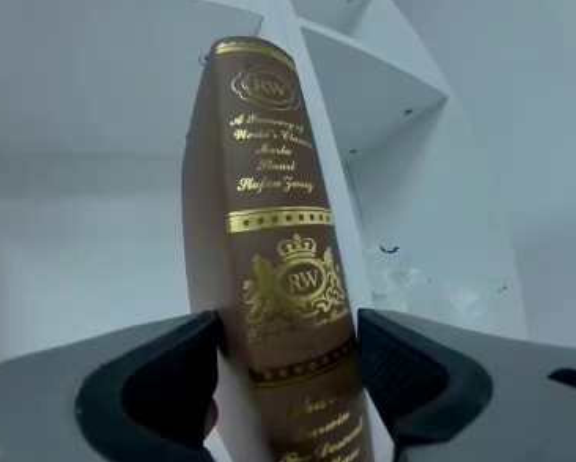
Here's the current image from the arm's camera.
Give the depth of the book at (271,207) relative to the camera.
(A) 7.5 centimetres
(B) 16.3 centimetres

(A)

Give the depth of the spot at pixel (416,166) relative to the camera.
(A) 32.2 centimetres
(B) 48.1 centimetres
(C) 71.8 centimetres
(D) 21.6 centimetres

(A)

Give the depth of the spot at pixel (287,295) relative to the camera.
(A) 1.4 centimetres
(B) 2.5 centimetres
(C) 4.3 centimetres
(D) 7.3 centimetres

(D)

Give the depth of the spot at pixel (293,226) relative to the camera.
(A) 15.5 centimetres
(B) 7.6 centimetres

(B)

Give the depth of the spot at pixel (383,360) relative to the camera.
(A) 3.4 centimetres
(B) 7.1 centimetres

(B)

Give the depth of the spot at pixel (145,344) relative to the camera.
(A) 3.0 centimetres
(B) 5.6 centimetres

(B)

